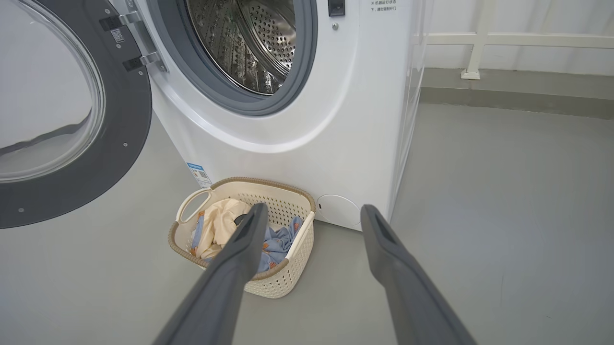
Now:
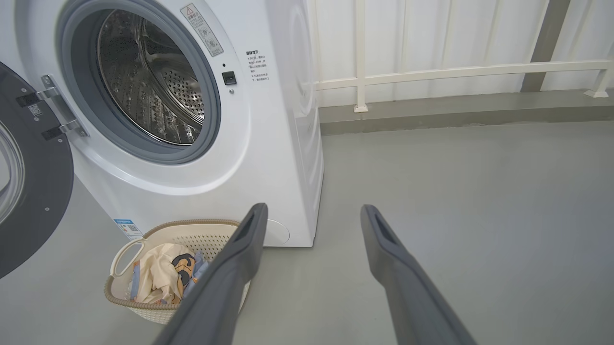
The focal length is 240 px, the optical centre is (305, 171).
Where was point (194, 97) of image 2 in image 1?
[280, 39]
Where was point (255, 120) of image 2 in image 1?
[360, 69]
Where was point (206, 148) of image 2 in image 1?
[289, 101]
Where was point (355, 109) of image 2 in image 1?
[462, 74]
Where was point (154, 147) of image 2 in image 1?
[232, 93]
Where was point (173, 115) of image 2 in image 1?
[255, 59]
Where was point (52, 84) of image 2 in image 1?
[134, 8]
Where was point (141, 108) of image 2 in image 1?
[224, 46]
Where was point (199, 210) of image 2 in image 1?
[269, 170]
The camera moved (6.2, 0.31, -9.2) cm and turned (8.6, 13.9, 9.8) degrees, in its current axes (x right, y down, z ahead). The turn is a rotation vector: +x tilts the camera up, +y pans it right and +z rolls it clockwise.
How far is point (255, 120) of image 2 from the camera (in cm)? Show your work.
In image 1: (360, 69)
Lens distortion: small
Without the rotation = (360, 69) rotated by (-8.6, -13.9, -9.8) degrees = (286, 108)
Disparity in x = 286 - 255 = 31 px
Pixels from centre = 286 - 305 = -19 px
Depth = (focal length · move right - pixels from centre · move ahead) / disparity = (240 · 6.2 - (-19) · (-9.2)) / 31 = (1488 - 174.8) / 31 = 1313.2 / 31 = 42.4 cm
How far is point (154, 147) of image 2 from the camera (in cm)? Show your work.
In image 1: (232, 93)
Lens distortion: small
Without the rotation = (232, 93) rotated by (-8.6, -13.9, -9.8) degrees = (155, 144)
Disparity in y = 144 - 147 = -3 px, too small to triangulate
Estimated depth ≈ 54.5 cm
